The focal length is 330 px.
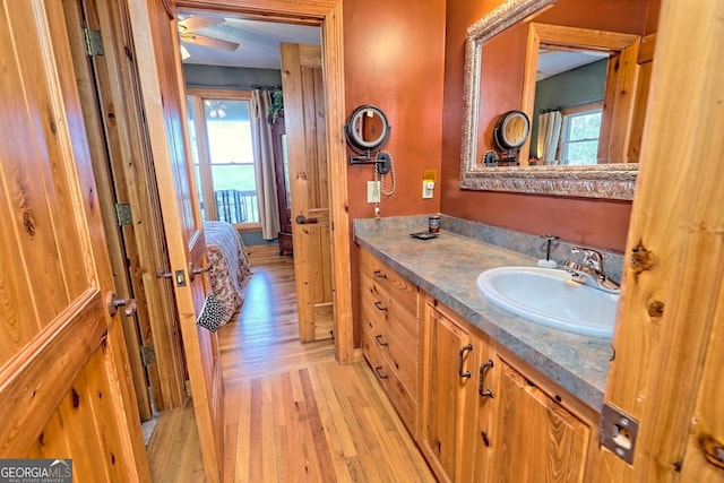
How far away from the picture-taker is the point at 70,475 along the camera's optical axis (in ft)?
2.16

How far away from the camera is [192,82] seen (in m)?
4.52

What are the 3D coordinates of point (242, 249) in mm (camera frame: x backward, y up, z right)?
(-4113, -99, -1485)

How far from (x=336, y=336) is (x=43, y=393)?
1.76 meters

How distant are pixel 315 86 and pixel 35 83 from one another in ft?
6.09

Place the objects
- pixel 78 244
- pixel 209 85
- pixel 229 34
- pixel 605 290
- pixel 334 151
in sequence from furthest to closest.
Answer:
pixel 209 85 > pixel 229 34 > pixel 334 151 > pixel 605 290 > pixel 78 244

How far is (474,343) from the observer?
3.40ft

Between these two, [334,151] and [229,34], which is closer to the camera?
[334,151]

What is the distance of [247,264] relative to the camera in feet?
13.5

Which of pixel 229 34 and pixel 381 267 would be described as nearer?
pixel 381 267

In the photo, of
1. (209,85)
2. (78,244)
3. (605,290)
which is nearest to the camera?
(78,244)

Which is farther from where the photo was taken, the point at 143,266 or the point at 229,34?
the point at 229,34

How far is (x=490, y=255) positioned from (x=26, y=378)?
1560 millimetres

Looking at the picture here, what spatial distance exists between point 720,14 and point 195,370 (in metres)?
1.50

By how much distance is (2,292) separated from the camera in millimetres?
523

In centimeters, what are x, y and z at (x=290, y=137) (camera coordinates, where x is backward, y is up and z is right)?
(-226, 71, -49)

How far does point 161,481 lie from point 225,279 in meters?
1.80

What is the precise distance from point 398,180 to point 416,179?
5.2 inches

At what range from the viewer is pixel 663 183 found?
1.20ft

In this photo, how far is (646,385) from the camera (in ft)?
1.32

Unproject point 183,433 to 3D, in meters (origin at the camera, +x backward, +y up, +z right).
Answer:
(-1.70, -0.99, -0.92)

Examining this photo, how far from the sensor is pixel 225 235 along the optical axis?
11.4 feet

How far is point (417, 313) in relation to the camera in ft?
4.59
